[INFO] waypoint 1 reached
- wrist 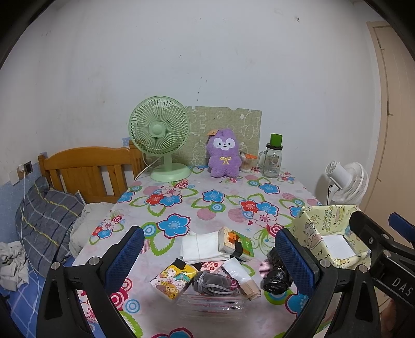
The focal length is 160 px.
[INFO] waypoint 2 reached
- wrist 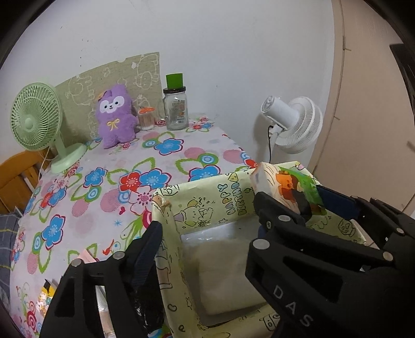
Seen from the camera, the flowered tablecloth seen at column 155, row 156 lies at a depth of 0.389 m.
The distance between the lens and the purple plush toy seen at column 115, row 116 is 0.409 m.
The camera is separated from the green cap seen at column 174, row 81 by 0.403 m.
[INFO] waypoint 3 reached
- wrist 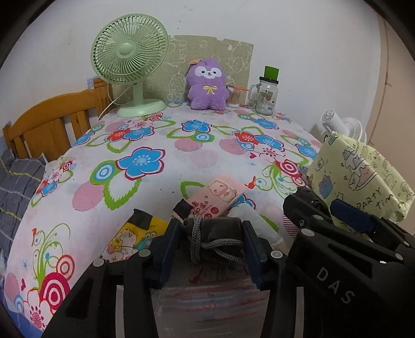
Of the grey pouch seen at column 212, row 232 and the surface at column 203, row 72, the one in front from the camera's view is the grey pouch seen at column 212, row 232.
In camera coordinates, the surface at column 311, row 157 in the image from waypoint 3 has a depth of 0.312 m.
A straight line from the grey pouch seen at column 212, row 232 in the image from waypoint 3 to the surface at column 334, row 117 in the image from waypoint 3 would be 0.797 m long.
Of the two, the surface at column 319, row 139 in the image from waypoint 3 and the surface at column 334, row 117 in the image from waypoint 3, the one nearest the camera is the surface at column 334, row 117 in the image from waypoint 3.
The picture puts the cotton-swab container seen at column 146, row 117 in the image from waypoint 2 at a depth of 0.492 m.
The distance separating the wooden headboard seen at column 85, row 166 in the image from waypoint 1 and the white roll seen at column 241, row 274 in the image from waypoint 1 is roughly 0.940 m.
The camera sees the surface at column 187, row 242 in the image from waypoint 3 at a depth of 0.113 m.
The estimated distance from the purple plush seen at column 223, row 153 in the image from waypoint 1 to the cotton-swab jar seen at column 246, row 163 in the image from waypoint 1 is 0.130 m.
